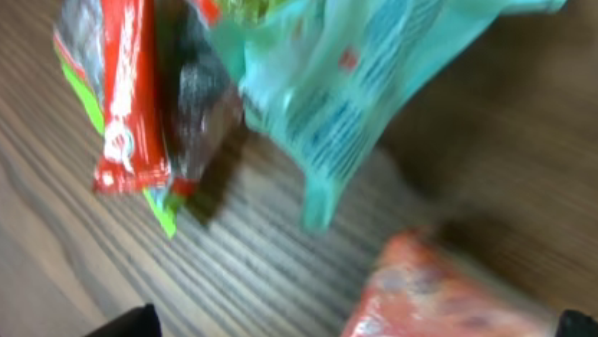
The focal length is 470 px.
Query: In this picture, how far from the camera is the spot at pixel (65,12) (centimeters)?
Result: 24.1 centimeters
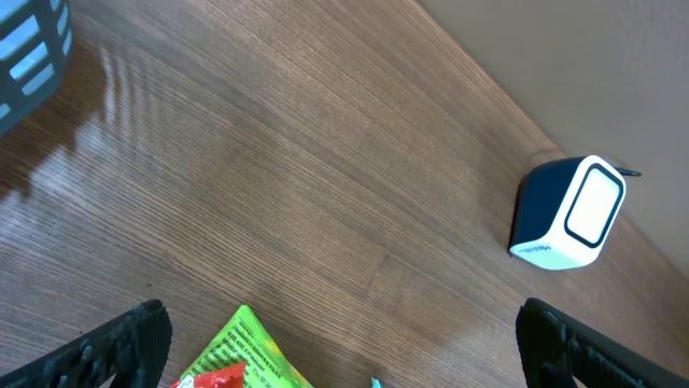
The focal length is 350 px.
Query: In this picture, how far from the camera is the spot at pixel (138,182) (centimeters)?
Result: 24.9 centimeters
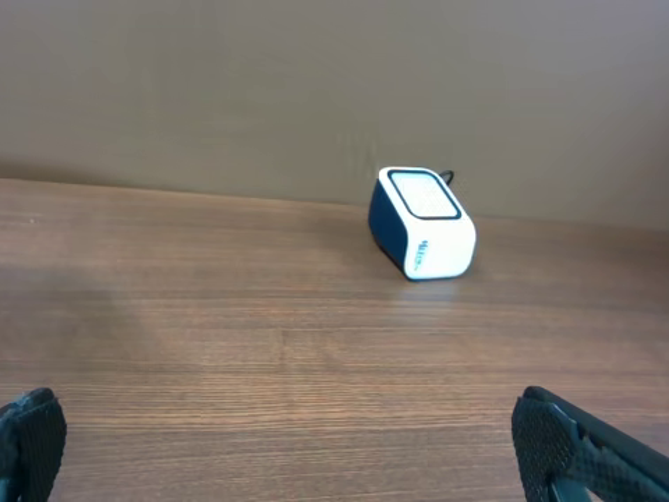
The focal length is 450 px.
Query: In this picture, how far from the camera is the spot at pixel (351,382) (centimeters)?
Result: 34.9 centimeters
